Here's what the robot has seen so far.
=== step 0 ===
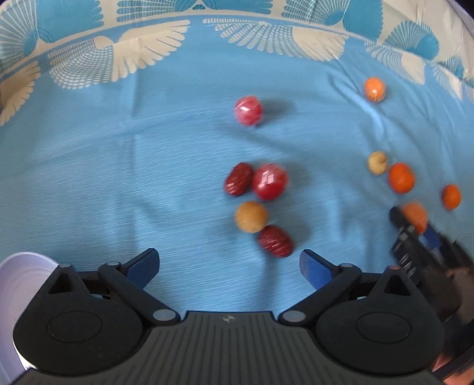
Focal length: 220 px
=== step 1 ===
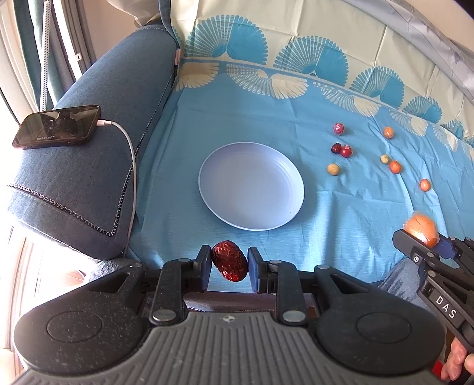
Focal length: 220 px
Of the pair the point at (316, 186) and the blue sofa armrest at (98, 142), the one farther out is the point at (316, 186).
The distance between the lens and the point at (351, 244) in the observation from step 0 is 18.9cm.
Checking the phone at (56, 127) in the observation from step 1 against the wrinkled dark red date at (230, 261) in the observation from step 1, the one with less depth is the wrinkled dark red date.
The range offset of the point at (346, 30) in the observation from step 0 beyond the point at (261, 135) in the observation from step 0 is 11.5cm.
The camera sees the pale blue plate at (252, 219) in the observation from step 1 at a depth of 38.8cm.
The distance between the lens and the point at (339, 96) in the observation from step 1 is 64.4cm.
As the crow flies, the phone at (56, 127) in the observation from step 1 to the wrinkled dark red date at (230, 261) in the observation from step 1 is 32.8cm.
